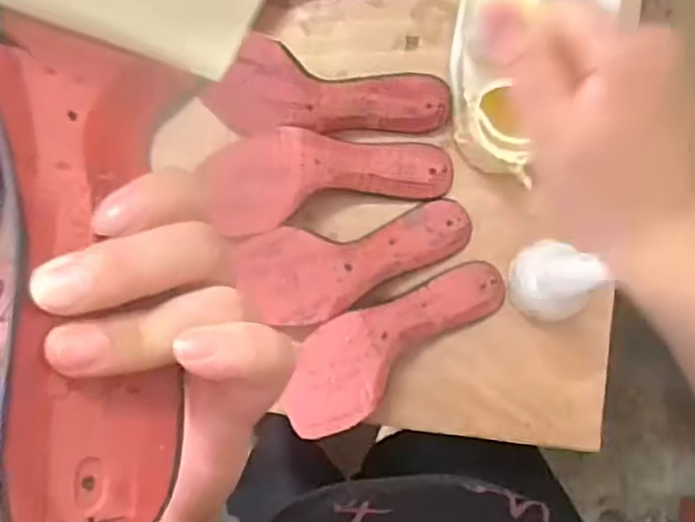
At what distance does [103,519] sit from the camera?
19.6 centimetres

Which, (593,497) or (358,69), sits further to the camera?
(593,497)

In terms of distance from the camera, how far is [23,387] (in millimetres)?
178

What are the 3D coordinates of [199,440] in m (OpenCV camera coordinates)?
(-0.046, 0.056, 0.221)

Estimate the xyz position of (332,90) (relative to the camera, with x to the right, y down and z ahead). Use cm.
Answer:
(-1.3, -14.6, 60.8)

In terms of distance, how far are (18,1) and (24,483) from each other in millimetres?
130

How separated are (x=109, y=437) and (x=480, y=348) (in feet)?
1.533

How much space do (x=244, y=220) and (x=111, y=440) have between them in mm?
406

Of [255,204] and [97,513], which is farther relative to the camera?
[255,204]

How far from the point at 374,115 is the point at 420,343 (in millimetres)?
202

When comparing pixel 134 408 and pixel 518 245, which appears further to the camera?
pixel 518 245

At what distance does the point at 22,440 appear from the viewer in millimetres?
179

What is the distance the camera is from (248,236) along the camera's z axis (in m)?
0.598

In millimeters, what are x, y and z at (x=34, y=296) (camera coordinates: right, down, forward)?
(-79, 9, 178)

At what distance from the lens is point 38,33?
214 mm

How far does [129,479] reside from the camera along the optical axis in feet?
0.664

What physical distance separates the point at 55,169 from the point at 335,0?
0.489 meters

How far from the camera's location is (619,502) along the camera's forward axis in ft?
4.070

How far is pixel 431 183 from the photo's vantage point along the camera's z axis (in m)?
0.630

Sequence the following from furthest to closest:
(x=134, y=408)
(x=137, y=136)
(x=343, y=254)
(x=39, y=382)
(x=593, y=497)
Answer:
(x=593, y=497)
(x=343, y=254)
(x=137, y=136)
(x=134, y=408)
(x=39, y=382)

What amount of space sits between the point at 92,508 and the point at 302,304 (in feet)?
1.306

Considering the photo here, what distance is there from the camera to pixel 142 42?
0.228m

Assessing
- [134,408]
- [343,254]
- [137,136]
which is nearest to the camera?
[134,408]
